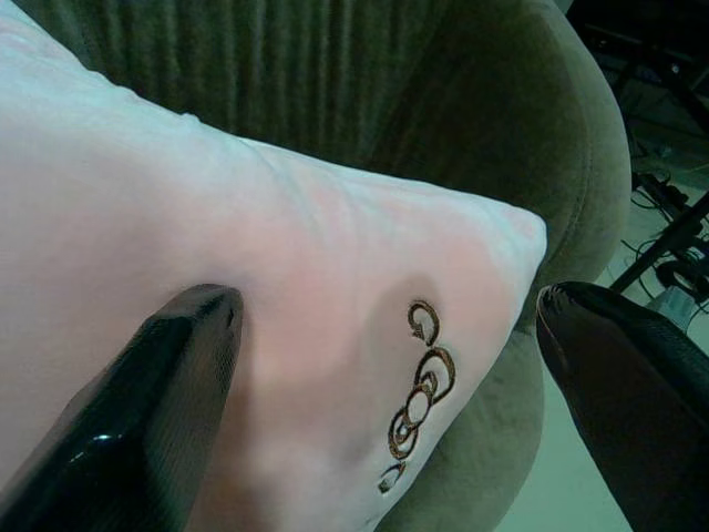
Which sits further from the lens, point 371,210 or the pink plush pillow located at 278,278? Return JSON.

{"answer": "point 371,210"}

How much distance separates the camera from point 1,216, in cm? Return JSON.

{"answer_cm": 8.8}

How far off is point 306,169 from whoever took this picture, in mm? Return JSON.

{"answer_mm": 130}

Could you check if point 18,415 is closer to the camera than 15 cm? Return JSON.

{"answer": true}

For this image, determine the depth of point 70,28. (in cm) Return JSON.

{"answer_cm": 47.4}

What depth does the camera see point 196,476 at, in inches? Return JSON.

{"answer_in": 3.0}

